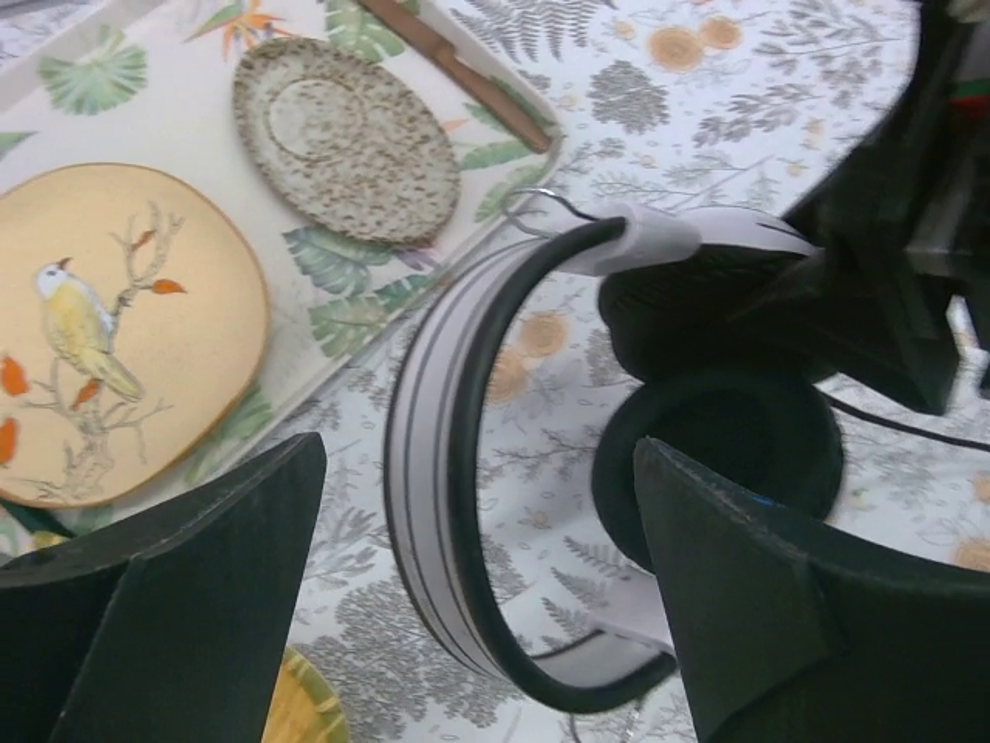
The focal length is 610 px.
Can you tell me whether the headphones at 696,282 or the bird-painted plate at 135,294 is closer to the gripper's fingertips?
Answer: the headphones
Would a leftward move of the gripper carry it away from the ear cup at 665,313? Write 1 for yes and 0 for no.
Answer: 1
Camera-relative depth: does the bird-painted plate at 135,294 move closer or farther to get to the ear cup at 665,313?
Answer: closer
